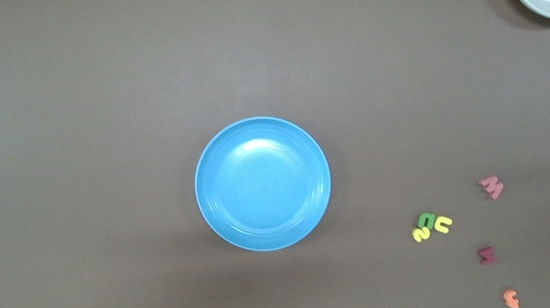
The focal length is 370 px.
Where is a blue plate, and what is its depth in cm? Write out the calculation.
Location: (263, 171)
Edges: (215, 136), (310, 231)
Size in pixels = √((310 - 215)² + (231 - 136)²) = 134 px
Actual size ≈ 19.7 cm
Depth = focal length × actual size / size in pixels = 370 × 19.7 / 134 = 54.4 cm
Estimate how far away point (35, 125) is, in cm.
54.9
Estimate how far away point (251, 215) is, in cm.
56.0
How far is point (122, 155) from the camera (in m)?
0.56
